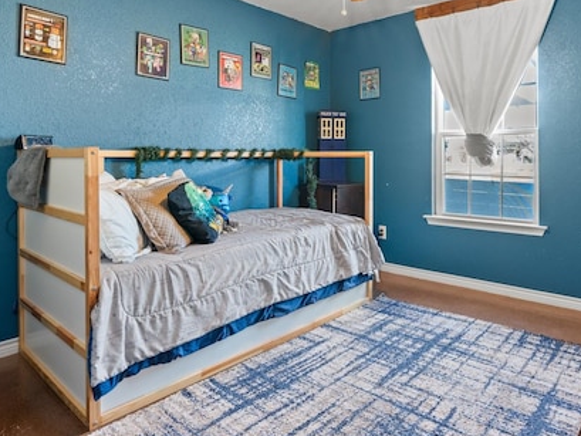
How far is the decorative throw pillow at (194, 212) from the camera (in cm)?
217.2
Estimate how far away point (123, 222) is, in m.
1.880
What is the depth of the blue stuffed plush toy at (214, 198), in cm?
285.1
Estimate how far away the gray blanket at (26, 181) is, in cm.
202.5
